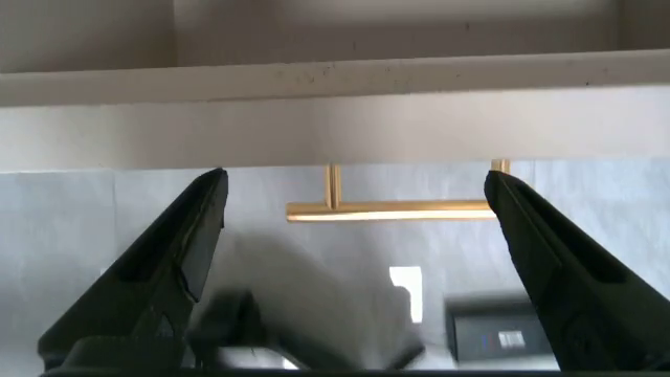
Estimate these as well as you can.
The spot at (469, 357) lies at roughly 662 mm from the camera.
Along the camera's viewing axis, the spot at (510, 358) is 656 mm out.
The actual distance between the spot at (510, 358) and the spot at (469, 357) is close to 77 mm.
